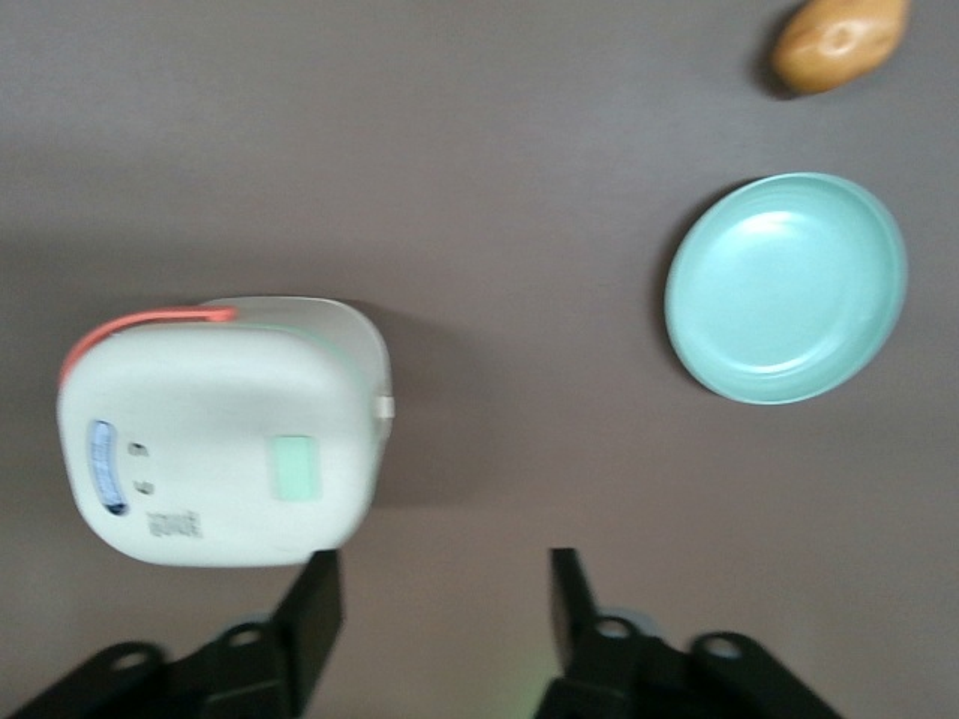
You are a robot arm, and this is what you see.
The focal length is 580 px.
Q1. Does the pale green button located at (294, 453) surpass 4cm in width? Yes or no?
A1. No.

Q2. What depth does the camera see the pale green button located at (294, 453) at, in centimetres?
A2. 34.9

